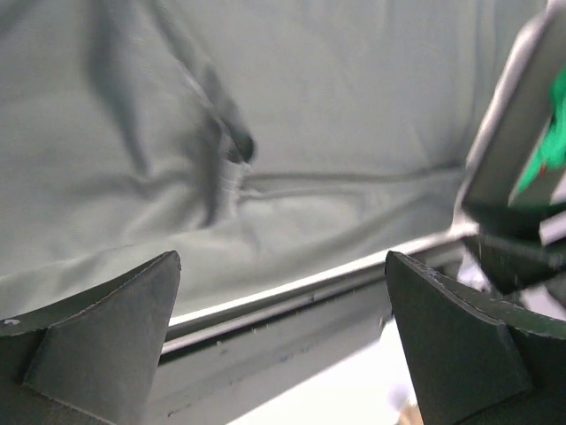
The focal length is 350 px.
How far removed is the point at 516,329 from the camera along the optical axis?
0.066m

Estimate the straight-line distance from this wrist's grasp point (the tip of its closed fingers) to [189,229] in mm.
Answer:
104

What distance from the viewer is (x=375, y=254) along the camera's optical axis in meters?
0.427

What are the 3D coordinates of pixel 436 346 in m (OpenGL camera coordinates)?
(0.044, -0.037, -0.099)

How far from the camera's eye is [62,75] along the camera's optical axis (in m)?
0.151

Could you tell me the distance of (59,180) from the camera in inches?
6.67

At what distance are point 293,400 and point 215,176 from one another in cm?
36.4

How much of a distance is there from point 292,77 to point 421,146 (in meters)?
0.205

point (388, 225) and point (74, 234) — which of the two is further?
point (388, 225)

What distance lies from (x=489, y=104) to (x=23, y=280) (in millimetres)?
501

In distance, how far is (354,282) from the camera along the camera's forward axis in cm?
43.9

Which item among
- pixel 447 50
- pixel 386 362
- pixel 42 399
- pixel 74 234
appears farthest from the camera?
pixel 386 362

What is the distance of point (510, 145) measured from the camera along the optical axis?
0.459m

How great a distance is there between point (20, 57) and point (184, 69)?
7.1cm

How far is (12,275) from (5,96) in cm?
9.0

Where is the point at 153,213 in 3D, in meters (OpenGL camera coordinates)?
(-0.080, 0.003, -0.209)

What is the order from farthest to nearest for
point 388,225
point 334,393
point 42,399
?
1. point 334,393
2. point 388,225
3. point 42,399

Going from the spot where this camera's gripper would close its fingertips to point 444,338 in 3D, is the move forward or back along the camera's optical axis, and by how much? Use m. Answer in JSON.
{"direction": "back", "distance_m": 0.055}

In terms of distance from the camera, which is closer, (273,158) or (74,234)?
(74,234)

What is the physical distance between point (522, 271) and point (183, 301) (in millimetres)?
341

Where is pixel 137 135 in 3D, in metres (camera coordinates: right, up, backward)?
(-0.078, 0.043, -0.183)

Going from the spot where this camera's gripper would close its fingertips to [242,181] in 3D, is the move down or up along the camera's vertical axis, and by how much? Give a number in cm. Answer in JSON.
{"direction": "up", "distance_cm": 4.3}

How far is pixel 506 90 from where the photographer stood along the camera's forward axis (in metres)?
0.444

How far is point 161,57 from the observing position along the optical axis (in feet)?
0.567

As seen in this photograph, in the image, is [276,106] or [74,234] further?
[276,106]

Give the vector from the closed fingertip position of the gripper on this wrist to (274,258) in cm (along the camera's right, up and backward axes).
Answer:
(-0.8, -1.7, -15.1)

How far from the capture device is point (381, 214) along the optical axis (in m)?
0.381
